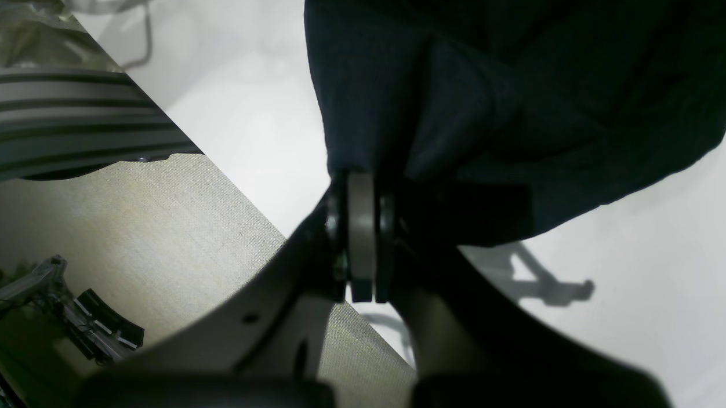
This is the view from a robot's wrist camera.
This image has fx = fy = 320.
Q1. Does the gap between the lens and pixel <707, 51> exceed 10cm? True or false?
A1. True

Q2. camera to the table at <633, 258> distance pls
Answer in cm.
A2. 20.7cm

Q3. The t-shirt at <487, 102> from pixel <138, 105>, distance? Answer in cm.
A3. 28.6cm

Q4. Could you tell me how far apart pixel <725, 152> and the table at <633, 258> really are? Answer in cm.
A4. 7.9cm

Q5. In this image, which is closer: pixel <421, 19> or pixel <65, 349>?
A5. Pixel <421, 19>

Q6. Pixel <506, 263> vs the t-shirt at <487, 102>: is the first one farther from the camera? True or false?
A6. True

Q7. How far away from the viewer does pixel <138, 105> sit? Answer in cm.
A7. 27.9cm

